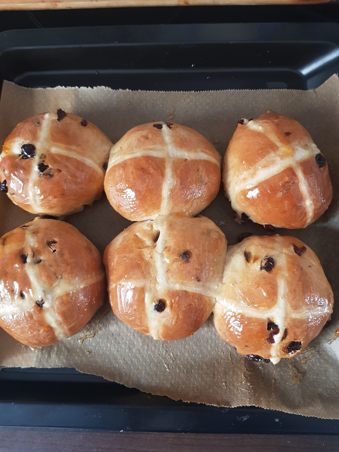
**Question:** Width of the hot cross bun at (272, 297) please. [cm] A rough figure will do. Write numbers in words.
**Answer:** ten centimetres

**Question:** Find the depth of the hot cross bun at (272, 297). [cm] A rough figure will do. Write numbers in words.
**Answer:** twenty-five centimetres

